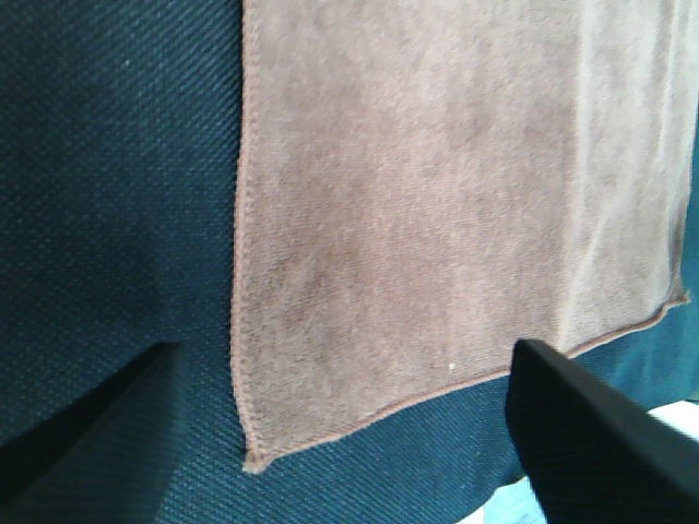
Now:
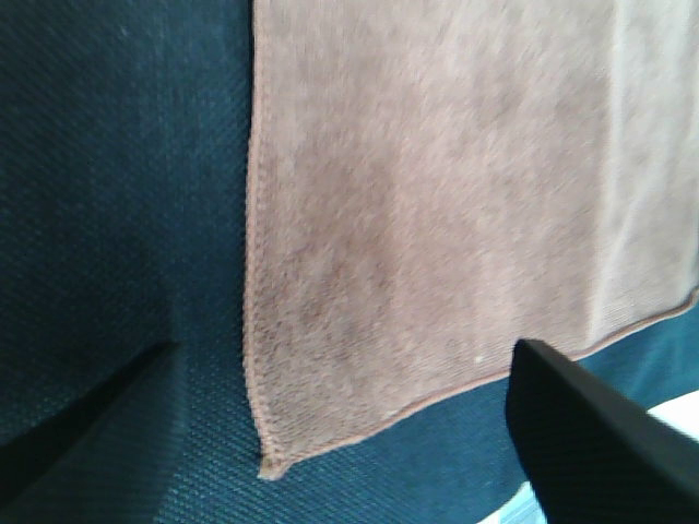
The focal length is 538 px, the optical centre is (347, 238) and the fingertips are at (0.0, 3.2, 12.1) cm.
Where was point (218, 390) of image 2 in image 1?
[207, 388]
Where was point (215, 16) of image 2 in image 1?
[209, 50]
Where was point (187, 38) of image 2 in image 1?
[183, 69]
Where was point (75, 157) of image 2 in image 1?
[83, 173]
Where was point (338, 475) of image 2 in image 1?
[317, 471]
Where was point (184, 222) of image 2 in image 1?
[178, 233]
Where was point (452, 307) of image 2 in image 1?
[427, 316]
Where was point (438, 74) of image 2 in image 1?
[413, 101]
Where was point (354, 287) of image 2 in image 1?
[335, 295]
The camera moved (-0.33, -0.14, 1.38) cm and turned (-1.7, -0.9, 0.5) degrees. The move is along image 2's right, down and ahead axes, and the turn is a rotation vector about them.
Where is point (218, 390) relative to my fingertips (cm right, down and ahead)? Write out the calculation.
In image 1: (207, 388)
Lens distortion: small
Corrected for the turn = (207, 388) rotated by (1.7, 0.9, -0.5) degrees = (218, 372)
Disparity in y = 372 - 390 = -18 px
Pixels from centre = 372 - 238 = 134 px
Depth = (focal length * move down - pixels from centre * move ahead) / disparity = (538 * (-0.14) - 134 * 1.38) / (-18) = (-75.32 - 184.92) / (-18) = -260.24 / (-18) = 14.5 cm
Right of the camera = (x - centre x) * depth / focal length = (218 - 347) * 14.5 / 538 = -3.5 cm
Down from the camera = (y - centre y) * depth / focal length = (390 - 238) * 14.5 / 538 = 4.1 cm
Offset = (right, down, depth) - fingertips = (-3.5, 4.1, 14.5) - (0.0, 3.2, 12.1) = (-3.5, 0.9, 2.4) cm
Would the fingertips close on that exact spot? no
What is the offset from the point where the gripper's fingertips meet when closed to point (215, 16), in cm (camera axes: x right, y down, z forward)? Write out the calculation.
In image 1: (209, 50)
Lens distortion: small
Corrected for the turn = (209, 50) rotated by (1.7, 0.9, -0.5) degrees = (215, 34)
Disparity in y = 34 - 16 = 18 px
Pixels from centre = 34 - 238 = -204 px
Depth = (focal length * move down - pixels from centre * move ahead) / disparity = (538 * (-0.14) - (-204) * 1.38) / 18 = (-75.32 - (-281.52)) / 18 = 206.2 / 18 = 11.5 cm
Right of the camera = (x - centre x) * depth / focal length = (215 - 347) * 11.5 / 538 = -2.8 cm
Down from the camera = (y - centre y) * depth / focal length = (16 - 238) * 11.5 / 538 = -4.7 cm
Offset = (right, down, depth) - fingertips = (-2.8, -4.7, 11.5) - (0.0, 3.2, 12.1) = (-2.8, -7.9, -0.6) cm
Would the fingertips close on that exact spot? no
